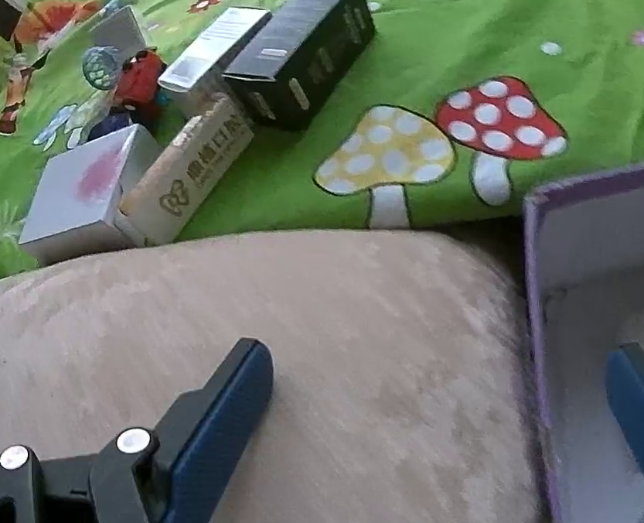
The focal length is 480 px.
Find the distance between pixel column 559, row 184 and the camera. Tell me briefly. Maybe 16.1 centimetres.
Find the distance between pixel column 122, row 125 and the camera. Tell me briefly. Maybe 27.9 centimetres.
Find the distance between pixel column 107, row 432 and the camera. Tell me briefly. Maybe 12.1 centimetres.
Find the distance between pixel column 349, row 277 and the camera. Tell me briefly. Maybe 15.9 centimetres.
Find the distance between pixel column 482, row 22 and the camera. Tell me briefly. Maybe 22.7 centimetres.
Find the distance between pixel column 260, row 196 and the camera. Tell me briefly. Maybe 23.0 centimetres.
